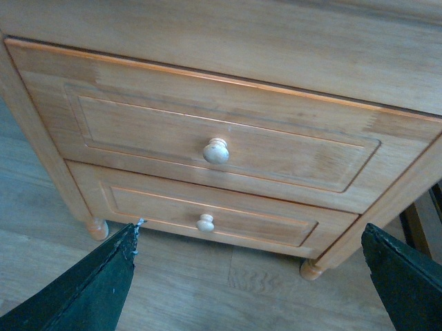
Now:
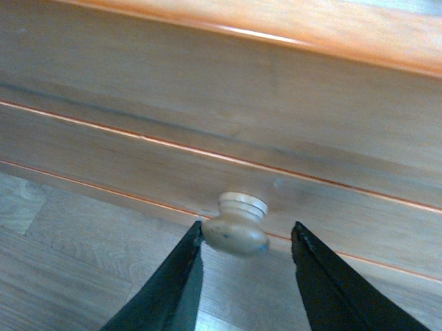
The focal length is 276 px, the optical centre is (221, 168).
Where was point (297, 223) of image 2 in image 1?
on the gripper
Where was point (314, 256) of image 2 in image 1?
on the gripper
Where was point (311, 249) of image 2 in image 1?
on the gripper
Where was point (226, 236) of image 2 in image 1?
moved
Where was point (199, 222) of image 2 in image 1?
on the gripper
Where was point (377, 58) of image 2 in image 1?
out of view
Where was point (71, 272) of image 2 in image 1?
out of view
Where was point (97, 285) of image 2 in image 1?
out of view
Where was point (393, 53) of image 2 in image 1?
out of view
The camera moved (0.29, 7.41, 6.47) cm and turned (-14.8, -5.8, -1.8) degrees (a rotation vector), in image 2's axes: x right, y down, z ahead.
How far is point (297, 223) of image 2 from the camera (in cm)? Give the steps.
Same point in image 1: it moves with the camera, so can't triangulate
Depth ≈ 8.8 cm
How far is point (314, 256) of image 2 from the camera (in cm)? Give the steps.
Same point in image 1: it moves with the camera, so can't triangulate
Depth ≈ 7.8 cm
